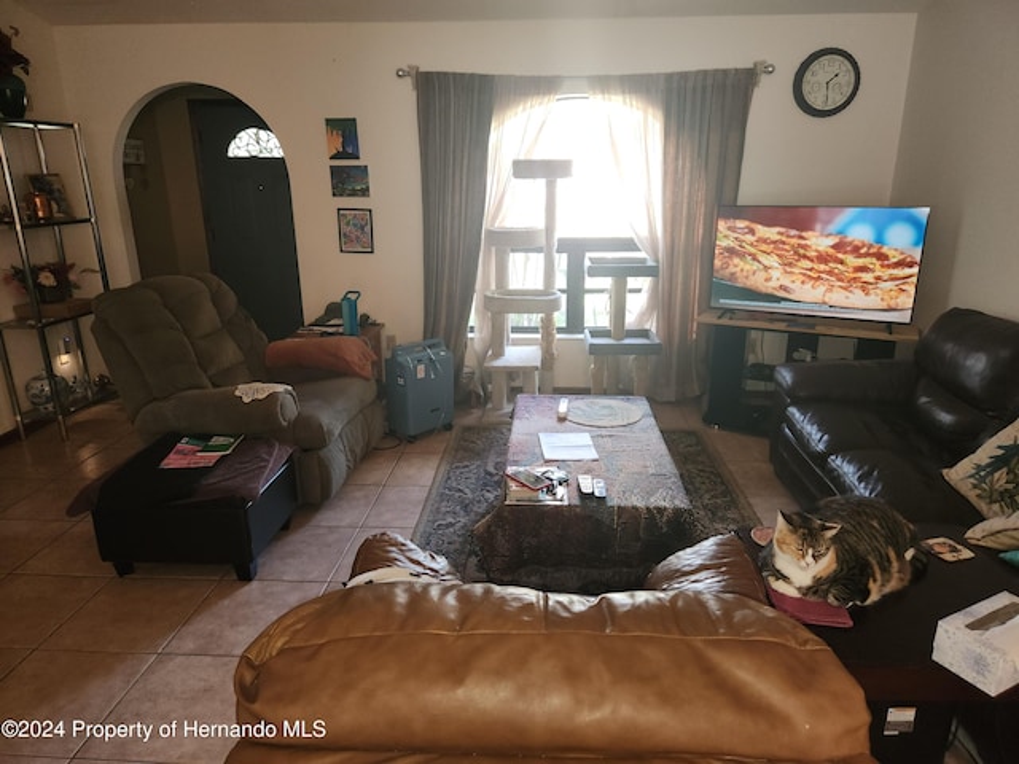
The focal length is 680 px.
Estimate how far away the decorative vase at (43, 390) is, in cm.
427.0
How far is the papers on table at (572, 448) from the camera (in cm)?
288.8
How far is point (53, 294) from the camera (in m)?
4.273
